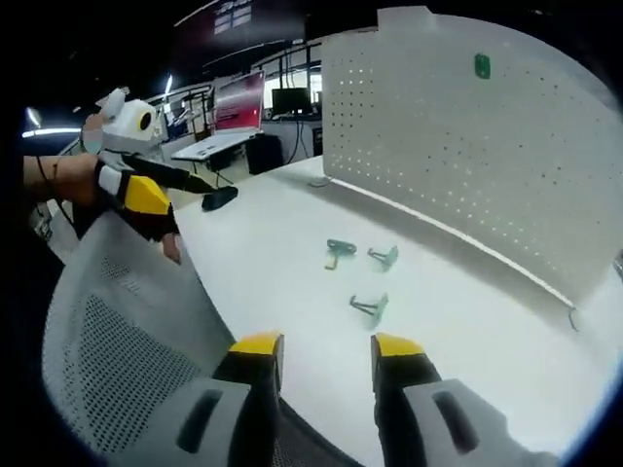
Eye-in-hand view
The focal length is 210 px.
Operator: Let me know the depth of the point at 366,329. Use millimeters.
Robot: 206
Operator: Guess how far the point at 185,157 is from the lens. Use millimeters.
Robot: 531
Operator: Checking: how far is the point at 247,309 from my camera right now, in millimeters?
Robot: 227
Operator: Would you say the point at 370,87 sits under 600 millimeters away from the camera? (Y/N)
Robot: Y
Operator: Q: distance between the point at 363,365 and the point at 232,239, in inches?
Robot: 11.3
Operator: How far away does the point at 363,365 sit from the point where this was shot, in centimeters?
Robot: 17.3
